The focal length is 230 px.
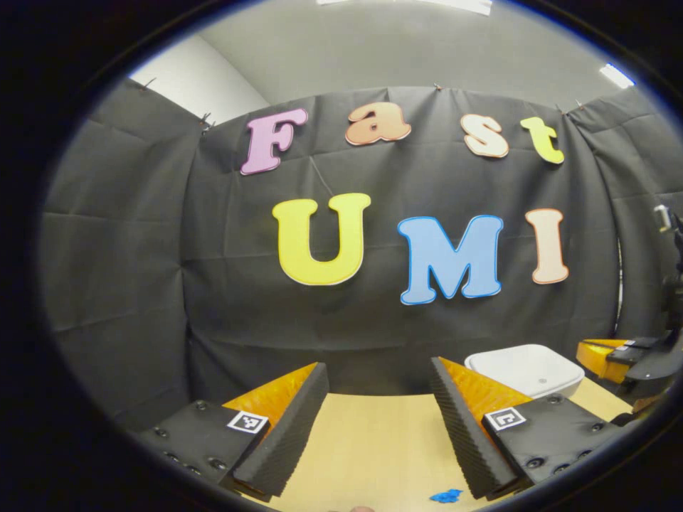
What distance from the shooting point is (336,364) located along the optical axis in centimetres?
77.2

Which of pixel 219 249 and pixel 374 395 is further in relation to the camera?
pixel 219 249

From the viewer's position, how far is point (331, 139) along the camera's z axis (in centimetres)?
85.3

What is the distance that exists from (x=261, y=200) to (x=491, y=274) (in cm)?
94.6

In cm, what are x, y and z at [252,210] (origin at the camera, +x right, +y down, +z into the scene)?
(-36.7, -20.8, 86.9)

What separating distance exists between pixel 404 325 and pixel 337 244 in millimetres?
401

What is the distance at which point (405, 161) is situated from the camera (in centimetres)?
78.4

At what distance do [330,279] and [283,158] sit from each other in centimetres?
61.8

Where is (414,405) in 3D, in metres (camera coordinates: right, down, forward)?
(0.229, 0.591, 0.597)

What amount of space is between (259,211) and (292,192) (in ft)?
0.518

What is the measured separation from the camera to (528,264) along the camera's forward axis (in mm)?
657

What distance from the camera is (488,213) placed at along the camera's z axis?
70.7 centimetres

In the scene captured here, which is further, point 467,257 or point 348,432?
point 467,257

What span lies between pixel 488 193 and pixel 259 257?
0.927 meters

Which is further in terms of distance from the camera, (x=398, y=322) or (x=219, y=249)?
(x=219, y=249)

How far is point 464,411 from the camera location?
0.066 meters

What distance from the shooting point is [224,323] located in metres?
0.852

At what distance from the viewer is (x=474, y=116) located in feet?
2.414

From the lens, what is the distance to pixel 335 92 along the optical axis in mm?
883

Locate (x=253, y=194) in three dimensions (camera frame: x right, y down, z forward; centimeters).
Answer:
(-37.6, -29.1, 87.9)

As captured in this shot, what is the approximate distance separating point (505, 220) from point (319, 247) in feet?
2.351
